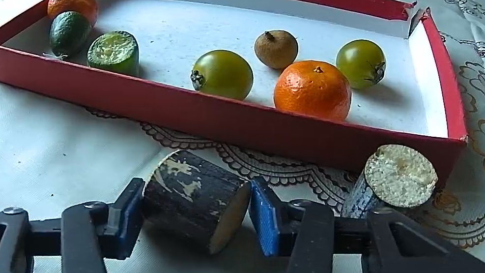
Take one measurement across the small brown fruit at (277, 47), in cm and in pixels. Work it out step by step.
Physical size ≈ 2.8 cm
Endpoints: (264, 64), (289, 33)
Size in the image = √((289 - 264)² + (64 - 33)²) = 40 px
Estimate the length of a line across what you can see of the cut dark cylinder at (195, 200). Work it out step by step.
Physical size ≈ 3.2 cm
Endpoints: (177, 236), (214, 164)
Size in the image = √((214 - 177)² + (236 - 164)²) = 81 px
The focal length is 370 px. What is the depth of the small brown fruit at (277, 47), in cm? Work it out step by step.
Distance from the camera = focal length · physical size / size in the image = 370 · 2.8 / 40 = 25.9 cm
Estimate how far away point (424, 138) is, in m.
0.148
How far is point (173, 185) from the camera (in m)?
0.137
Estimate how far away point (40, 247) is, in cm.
8.5
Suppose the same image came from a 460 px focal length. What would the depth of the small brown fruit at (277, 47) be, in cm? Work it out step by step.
Distance from the camera = focal length · physical size / size in the image = 460 · 2.8 / 40 = 32.2 cm
